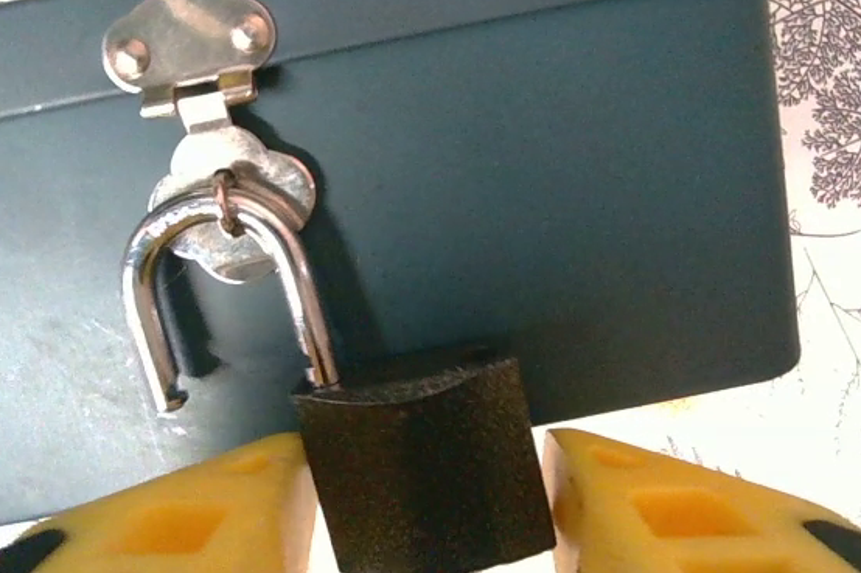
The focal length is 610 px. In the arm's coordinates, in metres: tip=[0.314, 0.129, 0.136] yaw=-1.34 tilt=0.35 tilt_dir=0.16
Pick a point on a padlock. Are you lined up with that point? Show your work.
Padlock: pixel (411, 468)
Going straight down, the gripper lands at: (430, 458)
Offset right in the image ≈ -0.003 m
Offset up in the image ≈ 0.006 m
Image right, in the arm's axes = (cos(yaw), sin(yaw)) = (cos(-1.34), sin(-1.34)) = (0.229, -0.973)
Image up, in the arm's axes = (-sin(yaw), cos(yaw)) = (0.973, 0.229)
Move = offset right × image right + offset up × image up = -0.003 × (0.229, -0.973) + 0.006 × (0.973, 0.229) = (0.005, 0.004) m
Target = tip + move = (0.314, 0.129) + (0.005, 0.004) = (0.319, 0.133) m
Length of the move = √(0.005² + 0.004²) = 0.006 m
Lined up (within 0.02 m)? 0.006 < 0.02, so yes
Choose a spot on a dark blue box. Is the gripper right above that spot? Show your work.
Dark blue box: pixel (543, 135)
Going straight down, the gripper lands at: (430, 458)
Offset right in the image ≈ 0.017 m
Offset up in the image ≈ 0.049 m
Image right, in the arm's axes = (cos(yaw), sin(yaw)) = (cos(-1.34), sin(-1.34)) = (0.229, -0.973)
Image up, in the arm's axes = (-sin(yaw), cos(yaw)) = (0.973, 0.229)
Move = offset right × image right + offset up × image up = 0.017 × (0.229, -0.973) + 0.049 × (0.973, 0.229) = (0.052, -0.005) m
Target = tip + move = (0.314, 0.129) + (0.052, -0.005) = (0.366, 0.124) m
Length of the move = √(0.052² + (-0.005)²) = 0.052 m
Lined up (within 0.02 m)? 0.052 ≥ 0.02, so no
